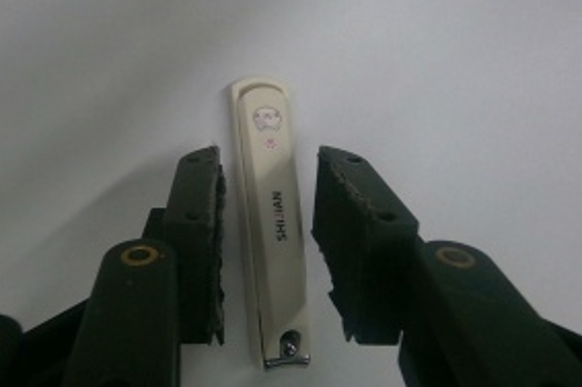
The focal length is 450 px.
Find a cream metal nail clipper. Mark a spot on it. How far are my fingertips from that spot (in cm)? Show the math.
Where the fingertips would meet: pixel (268, 186), depth ≈ 11.4 cm
Cream metal nail clipper: pixel (268, 227), depth ≈ 10.7 cm
Ahead = object depth - fingertip depth = 10.7 - 11.4 = -0.7 cm
Right of the fingertips ≈ -0.1 cm
Down from the fingertips ≈ 0.9 cm
Straight-line distance = √(ahead² + right² + down²) = √((-0.7)² + (-0.1)² + 0.9²) = 1.1 cm
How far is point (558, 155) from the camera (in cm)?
13.4
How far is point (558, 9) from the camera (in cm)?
14.4
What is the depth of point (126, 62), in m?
0.123
